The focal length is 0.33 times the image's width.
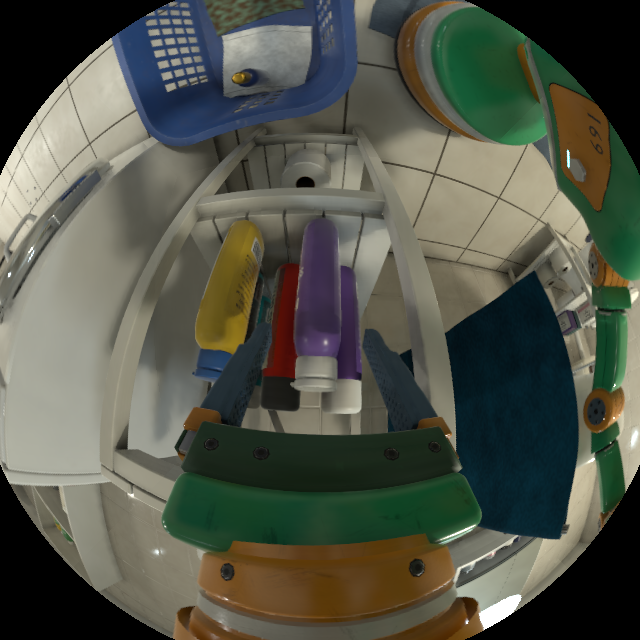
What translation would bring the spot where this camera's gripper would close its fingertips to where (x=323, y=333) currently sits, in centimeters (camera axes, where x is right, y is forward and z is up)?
(0.4, 0.2, 0.2)

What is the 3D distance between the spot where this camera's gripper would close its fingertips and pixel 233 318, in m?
0.084

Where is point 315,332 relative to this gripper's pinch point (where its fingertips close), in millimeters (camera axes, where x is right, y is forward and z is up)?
(-2, 1, 2)

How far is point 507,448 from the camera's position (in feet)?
0.622

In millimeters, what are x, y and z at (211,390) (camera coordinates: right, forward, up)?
(-49, 83, -32)

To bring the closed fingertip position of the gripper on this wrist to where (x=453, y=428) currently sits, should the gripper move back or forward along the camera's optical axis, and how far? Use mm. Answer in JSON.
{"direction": "back", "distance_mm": 57}

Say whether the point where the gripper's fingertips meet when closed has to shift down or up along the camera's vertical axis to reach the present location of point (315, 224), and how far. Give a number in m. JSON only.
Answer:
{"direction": "up", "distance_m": 0.122}

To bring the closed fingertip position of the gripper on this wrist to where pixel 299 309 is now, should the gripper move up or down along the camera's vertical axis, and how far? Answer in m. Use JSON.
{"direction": "up", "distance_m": 0.022}

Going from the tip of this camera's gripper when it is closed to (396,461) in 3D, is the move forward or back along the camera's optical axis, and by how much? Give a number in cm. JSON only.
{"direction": "back", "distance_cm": 12.0}

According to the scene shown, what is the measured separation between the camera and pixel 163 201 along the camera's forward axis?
0.305 metres

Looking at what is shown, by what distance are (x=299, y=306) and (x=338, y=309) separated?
3.5cm

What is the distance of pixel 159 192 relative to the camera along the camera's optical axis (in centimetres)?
28.4

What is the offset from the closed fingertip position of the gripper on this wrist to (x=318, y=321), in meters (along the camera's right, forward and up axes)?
(0.000, 0.004, 0.011)

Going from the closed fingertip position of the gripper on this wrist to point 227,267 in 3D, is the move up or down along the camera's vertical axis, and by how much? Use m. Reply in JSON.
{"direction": "up", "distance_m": 0.066}

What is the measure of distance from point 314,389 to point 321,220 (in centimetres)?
18.4

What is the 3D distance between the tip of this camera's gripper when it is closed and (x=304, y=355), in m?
0.025

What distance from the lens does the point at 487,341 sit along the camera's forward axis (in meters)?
0.285

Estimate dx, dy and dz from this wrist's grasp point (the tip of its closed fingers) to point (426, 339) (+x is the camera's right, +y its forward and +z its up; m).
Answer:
(0.079, -0.028, -0.002)

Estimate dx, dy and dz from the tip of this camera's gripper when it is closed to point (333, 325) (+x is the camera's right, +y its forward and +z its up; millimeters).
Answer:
(13, 8, 8)

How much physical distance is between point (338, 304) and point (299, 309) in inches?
1.39
